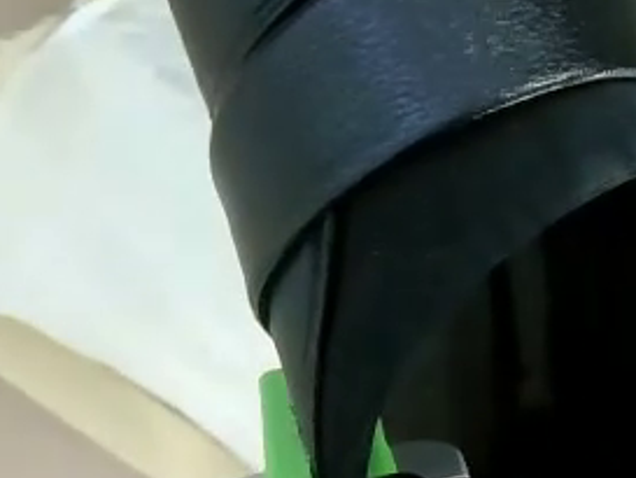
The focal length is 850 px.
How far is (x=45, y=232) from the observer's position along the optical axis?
0.393m

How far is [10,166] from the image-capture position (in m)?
0.363

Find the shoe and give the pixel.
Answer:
[406,15]

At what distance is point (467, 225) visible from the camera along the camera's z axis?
89mm

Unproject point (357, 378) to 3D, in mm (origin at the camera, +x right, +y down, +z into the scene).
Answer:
(5, 16, 97)

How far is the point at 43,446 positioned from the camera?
0.517 metres

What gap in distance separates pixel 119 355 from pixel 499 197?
408 mm

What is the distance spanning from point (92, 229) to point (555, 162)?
0.322 m

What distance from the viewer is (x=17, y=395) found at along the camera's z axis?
501 mm

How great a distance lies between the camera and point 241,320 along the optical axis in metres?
0.404

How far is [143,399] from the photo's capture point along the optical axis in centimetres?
49.8

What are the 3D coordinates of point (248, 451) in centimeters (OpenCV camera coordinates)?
(-4.1, 13.1, 51.1)

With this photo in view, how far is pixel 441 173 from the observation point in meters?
0.088
